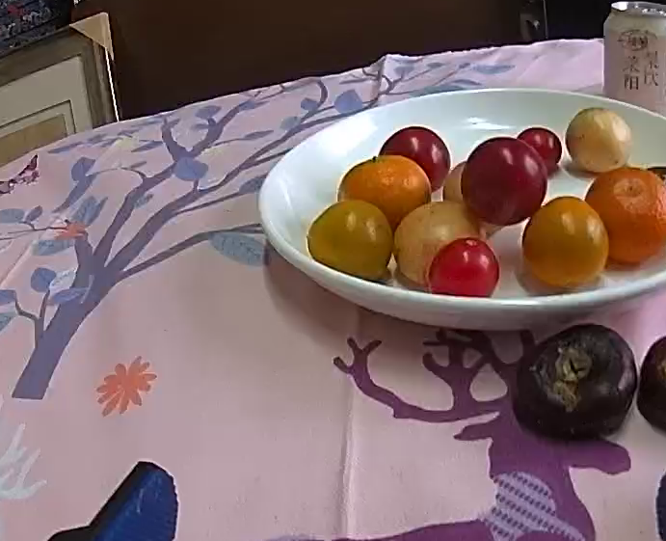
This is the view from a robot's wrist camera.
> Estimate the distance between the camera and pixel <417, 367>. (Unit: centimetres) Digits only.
23.5
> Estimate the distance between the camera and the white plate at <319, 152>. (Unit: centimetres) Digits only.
37.0
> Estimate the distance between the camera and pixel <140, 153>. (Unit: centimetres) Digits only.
50.8
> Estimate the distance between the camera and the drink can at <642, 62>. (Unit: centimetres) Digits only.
38.0
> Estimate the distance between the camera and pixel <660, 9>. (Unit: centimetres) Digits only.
38.2
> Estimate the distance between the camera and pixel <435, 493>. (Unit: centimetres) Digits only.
18.4
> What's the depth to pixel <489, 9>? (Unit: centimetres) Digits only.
108.0
